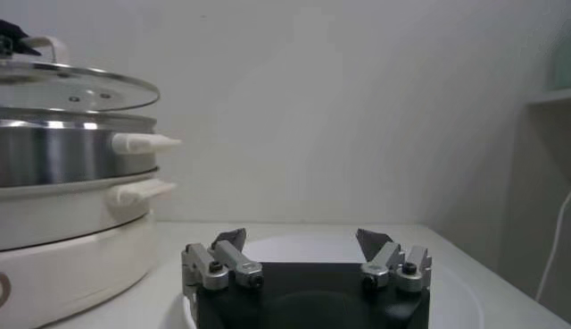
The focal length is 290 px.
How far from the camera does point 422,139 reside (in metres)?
0.63

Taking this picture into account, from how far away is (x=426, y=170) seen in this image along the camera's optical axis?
63.9cm

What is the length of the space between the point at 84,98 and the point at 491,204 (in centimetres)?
76.8

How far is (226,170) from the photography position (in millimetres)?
663

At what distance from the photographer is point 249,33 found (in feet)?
2.08

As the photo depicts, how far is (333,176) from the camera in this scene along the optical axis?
2.137ft

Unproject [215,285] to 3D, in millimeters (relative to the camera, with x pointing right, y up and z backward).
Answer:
(-36, -59, -144)

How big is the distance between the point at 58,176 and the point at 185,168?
1.274 ft

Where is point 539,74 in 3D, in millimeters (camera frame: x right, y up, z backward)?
(523, 190, -604)

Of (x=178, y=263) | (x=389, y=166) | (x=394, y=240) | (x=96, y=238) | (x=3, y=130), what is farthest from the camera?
(x=389, y=166)

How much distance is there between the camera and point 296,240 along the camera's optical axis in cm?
46.5

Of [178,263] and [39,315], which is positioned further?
[178,263]

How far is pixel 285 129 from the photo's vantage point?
2.121 ft

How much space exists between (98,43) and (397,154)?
716 mm

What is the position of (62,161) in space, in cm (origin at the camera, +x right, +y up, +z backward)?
(-22.0, 0.4, -28.2)

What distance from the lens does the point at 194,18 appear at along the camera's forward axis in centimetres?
63.8

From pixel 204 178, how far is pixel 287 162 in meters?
0.19

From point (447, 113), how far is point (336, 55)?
267 mm

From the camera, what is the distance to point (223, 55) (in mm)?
641

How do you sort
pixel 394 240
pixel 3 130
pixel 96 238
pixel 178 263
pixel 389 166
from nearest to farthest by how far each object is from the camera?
pixel 3 130, pixel 96 238, pixel 178 263, pixel 394 240, pixel 389 166

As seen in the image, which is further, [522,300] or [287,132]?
[287,132]

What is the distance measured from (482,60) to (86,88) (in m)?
0.71
